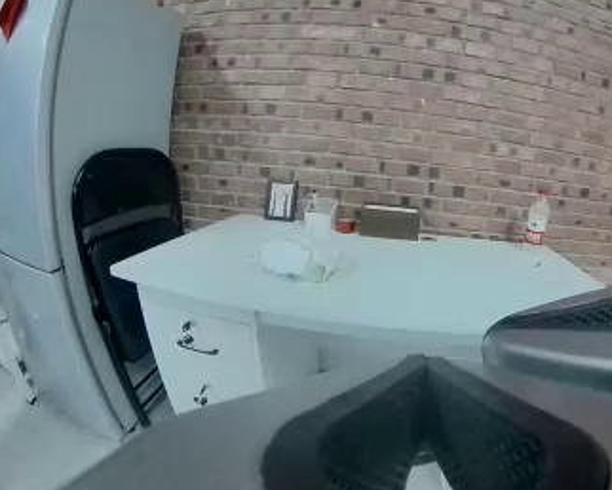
Q: depth from camera for pixel x=299, y=54
Use inches. Number only.
A: 37.5
Q: Where along the depth axis is pixel x=344, y=111, counting from the camera (inches)? Number only.
A: 37.8
Q: Kindly provide the distance between pixel x=259, y=69 and pixel x=299, y=54. Use inches. Number only.
A: 6.4
Q: Tell me how far into the scene pixel x=259, y=69 sits, measured from the camera. Use inches. Number only.
A: 39.9
Q: I'm trying to tell which is farther from the camera, pixel x=362, y=213 or pixel x=194, y=196.
A: pixel x=194, y=196
Q: Give the 3D distance separating pixel x=609, y=29 and pixel x=344, y=111. Use inches. Number only.
A: 45.5
Q: Let me know the depth of pixel x=293, y=10. Use inches. Number only.
A: 35.9
Q: Please give distance of pixel x=194, y=196 from pixel x=362, y=213. Use inches. Number only.
A: 28.6
